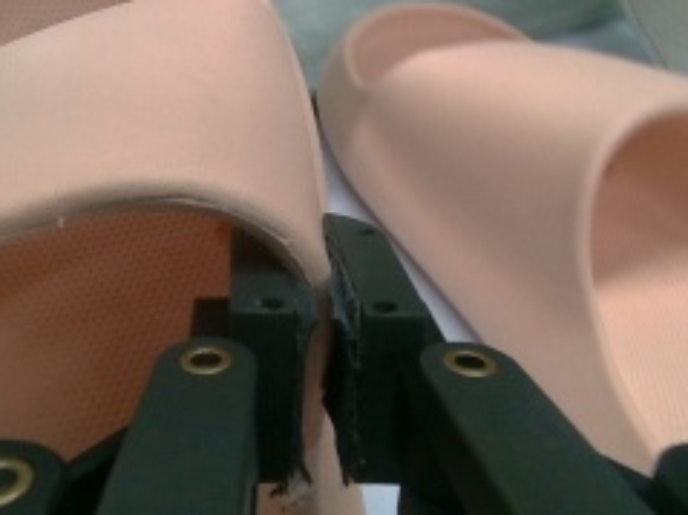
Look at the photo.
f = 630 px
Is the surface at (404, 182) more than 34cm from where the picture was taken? no
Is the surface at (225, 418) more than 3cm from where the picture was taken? yes
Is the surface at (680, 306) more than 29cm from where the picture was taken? no
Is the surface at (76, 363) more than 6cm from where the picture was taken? yes
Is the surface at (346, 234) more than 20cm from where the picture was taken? no
